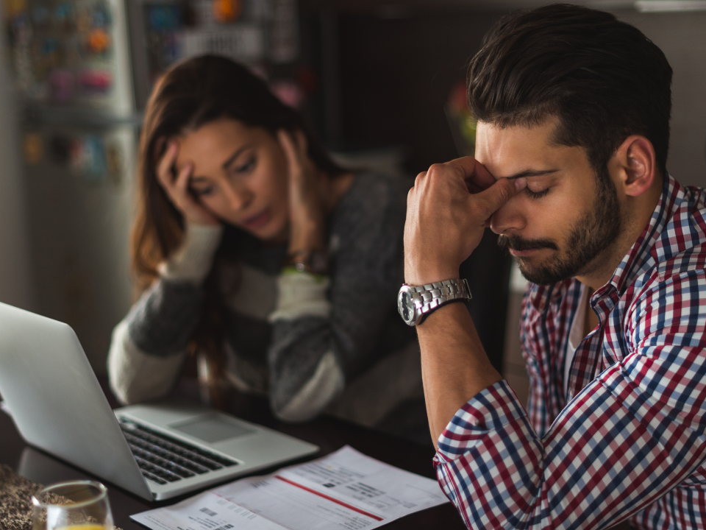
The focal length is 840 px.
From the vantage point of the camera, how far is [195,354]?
1749mm

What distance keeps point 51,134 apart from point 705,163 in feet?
7.12

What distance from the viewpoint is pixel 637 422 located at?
769mm

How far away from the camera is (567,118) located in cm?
88

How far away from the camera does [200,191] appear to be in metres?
1.56

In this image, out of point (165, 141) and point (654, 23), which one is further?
point (654, 23)

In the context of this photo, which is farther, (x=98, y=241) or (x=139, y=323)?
(x=98, y=241)

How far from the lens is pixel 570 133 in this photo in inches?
34.7

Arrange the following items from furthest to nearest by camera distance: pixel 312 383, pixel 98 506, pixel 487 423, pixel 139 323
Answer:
pixel 139 323 → pixel 312 383 → pixel 487 423 → pixel 98 506

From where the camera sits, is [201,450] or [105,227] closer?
[201,450]

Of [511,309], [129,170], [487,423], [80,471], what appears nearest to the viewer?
[487,423]

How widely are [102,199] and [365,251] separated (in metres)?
1.72

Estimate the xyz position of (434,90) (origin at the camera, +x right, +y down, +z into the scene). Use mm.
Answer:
(303, -651, 3123)

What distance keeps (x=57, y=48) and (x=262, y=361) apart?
179 cm

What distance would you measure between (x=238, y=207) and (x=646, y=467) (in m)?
0.92

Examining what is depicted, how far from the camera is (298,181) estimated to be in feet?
5.10

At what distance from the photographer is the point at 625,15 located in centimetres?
248

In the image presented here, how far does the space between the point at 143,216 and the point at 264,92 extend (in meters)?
0.35

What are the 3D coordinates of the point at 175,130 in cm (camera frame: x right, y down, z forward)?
(-32, -24, 153)

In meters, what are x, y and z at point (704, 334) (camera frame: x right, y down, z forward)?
(0.33, 0.06, 0.78)

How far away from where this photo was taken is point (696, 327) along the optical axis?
0.78m

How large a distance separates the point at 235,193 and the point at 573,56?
0.77m

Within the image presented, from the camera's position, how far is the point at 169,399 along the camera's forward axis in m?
1.38
